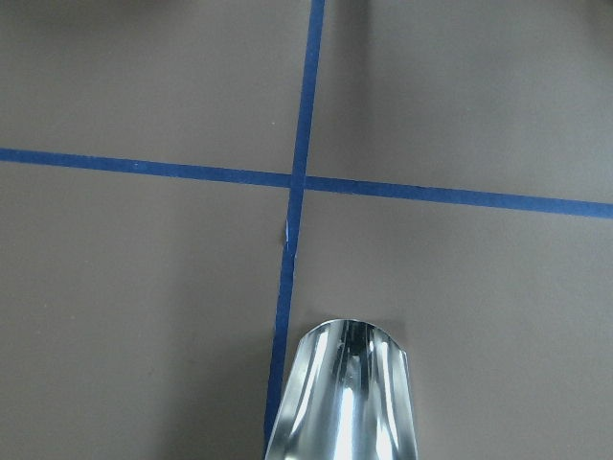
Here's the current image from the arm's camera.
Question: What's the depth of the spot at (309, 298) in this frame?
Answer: Its depth is about 31.7 cm.

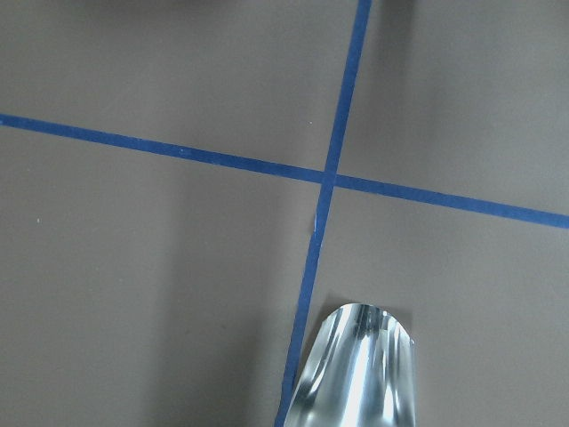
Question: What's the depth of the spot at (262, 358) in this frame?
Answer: Its depth is about 34.6 cm.

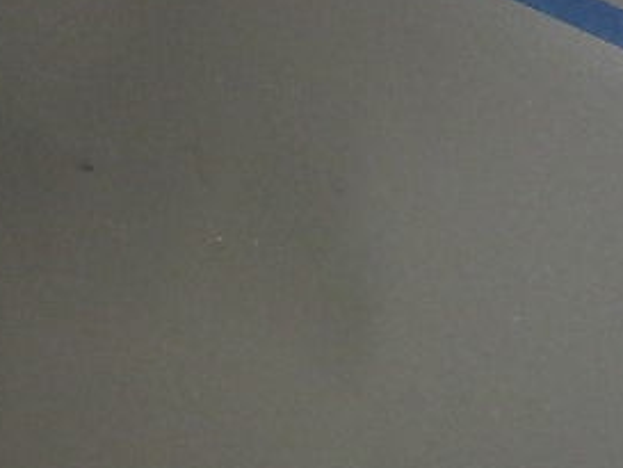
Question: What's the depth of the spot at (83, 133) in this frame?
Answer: Its depth is about 24.9 cm.

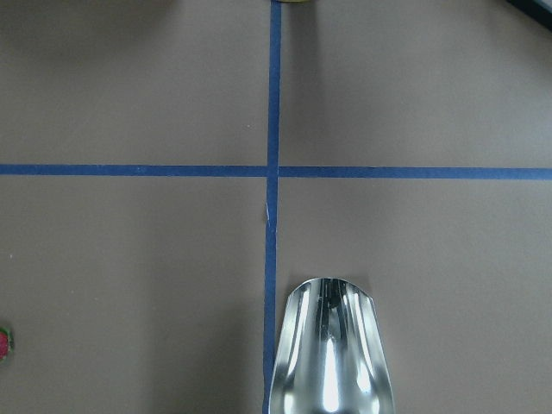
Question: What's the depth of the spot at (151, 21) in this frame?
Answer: Its depth is about 37.2 cm.

